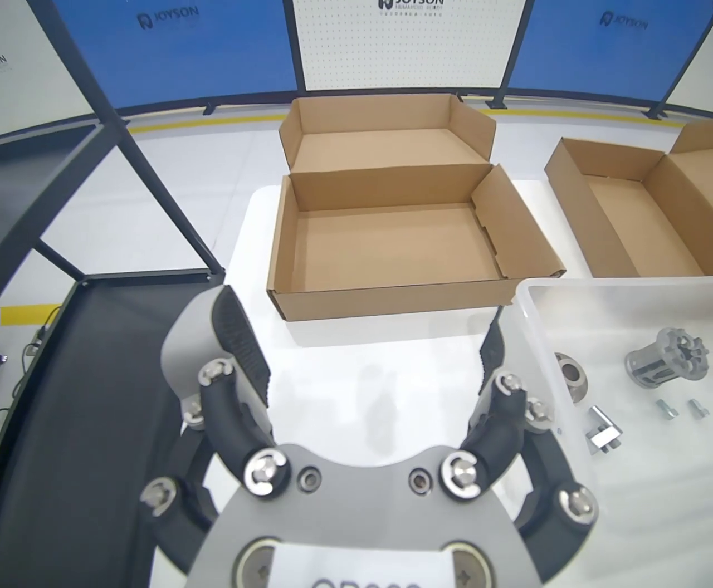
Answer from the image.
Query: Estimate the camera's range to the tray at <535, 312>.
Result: 8.8 inches
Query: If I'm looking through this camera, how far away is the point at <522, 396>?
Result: 3.1 inches
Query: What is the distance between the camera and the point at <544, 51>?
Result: 59.4 inches
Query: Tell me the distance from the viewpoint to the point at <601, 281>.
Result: 9.7 inches
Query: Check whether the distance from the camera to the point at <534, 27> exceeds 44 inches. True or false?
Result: true
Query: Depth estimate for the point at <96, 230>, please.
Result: 47.2 inches
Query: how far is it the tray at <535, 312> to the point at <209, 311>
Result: 9.6 inches
